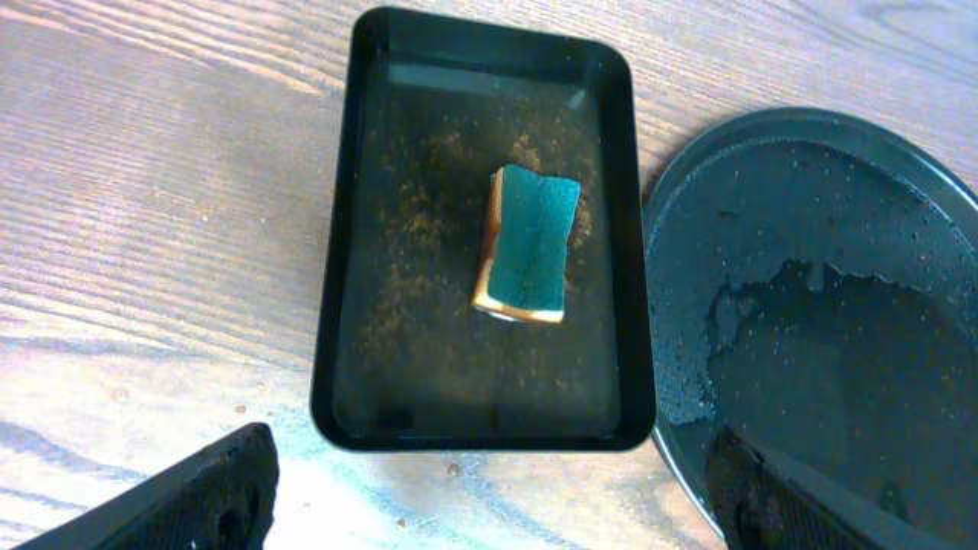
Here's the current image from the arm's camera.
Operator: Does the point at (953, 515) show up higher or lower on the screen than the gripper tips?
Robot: Lower.
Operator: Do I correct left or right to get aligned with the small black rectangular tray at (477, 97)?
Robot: left
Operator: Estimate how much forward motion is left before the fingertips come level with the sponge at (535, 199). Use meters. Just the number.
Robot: 0.225
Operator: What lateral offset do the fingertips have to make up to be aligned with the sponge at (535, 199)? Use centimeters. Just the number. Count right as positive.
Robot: 2.6
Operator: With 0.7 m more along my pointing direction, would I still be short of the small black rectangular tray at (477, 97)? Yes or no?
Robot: No.
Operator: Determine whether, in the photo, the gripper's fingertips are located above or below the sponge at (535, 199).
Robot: Below.
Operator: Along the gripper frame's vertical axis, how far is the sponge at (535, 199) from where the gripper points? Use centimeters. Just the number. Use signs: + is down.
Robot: 2.0
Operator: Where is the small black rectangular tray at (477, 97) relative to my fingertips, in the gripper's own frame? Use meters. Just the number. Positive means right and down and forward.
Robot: -0.012, -0.032, 0.301
